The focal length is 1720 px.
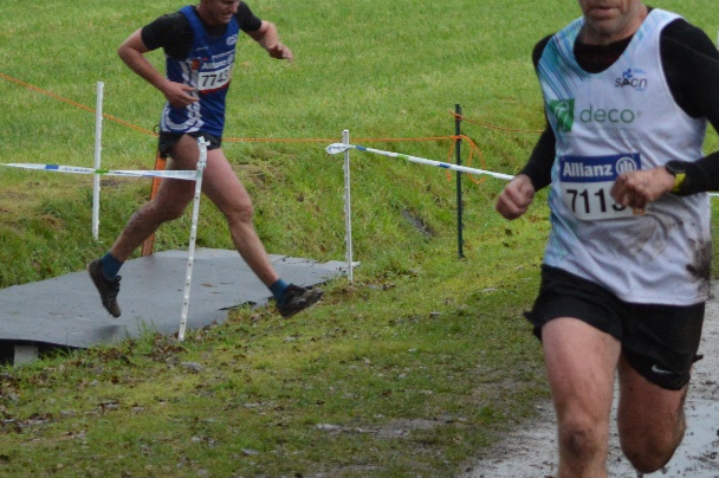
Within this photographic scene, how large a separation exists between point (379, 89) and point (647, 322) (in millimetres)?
13356

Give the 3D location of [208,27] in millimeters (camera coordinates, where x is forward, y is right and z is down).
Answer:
(9879, -862, -1209)

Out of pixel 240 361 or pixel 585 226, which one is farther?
pixel 240 361

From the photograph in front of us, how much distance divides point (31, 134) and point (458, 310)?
534cm

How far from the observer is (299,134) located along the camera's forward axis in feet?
49.4

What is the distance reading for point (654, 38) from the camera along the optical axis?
5.04 meters

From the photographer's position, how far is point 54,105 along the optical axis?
623 inches

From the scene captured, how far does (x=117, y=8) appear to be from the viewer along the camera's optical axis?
23.7 metres

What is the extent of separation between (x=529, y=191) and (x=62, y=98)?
11257 millimetres

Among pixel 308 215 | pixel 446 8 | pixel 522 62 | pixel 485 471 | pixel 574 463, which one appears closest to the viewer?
pixel 574 463

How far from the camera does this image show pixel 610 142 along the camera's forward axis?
5.08m

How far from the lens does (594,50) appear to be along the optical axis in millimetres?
5138

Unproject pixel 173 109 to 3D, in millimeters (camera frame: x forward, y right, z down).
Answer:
(10036, -1077, -752)

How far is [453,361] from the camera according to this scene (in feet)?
29.3

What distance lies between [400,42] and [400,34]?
686 mm

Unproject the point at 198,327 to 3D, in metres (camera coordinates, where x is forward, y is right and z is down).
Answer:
(10.07, -0.93, 0.51)

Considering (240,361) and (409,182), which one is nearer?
(240,361)

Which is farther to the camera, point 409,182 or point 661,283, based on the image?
point 409,182

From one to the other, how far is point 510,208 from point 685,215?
0.52 m

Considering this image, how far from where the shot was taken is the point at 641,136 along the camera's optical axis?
506cm

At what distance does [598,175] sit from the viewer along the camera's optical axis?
5084mm

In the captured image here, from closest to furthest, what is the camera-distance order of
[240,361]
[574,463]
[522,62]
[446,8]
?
[574,463], [240,361], [522,62], [446,8]

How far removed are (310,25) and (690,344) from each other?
754 inches
